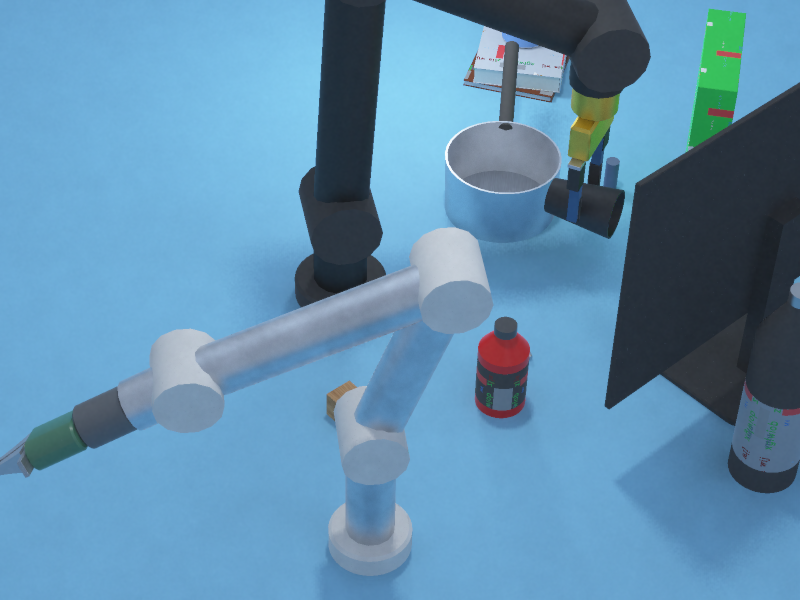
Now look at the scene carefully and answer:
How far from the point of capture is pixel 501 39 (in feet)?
9.677

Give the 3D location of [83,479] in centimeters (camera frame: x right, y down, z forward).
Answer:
(-40.2, 22.8, 230.0)

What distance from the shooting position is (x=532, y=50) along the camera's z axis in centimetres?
292.9

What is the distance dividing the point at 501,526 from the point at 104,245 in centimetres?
75.7

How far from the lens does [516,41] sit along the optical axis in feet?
9.584

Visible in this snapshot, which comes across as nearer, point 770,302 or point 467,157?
point 770,302

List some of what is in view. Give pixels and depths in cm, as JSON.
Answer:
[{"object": "pot", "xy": [501, 169], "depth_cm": 275.8}, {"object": "cup", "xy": [593, 206], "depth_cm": 249.7}]

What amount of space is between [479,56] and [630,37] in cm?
65.6

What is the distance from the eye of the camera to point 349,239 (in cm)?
242.2

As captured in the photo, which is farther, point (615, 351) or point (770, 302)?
point (770, 302)

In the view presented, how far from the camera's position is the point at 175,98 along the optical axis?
288.4cm

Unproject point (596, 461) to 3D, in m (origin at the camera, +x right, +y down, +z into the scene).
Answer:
(0.254, 0.208, 2.338)

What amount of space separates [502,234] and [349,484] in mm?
629

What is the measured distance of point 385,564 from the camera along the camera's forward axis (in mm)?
2182

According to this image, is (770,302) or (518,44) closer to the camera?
(770,302)

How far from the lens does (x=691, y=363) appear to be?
2457 millimetres

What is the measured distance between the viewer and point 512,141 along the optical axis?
2.720m

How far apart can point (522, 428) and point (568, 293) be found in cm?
27.3
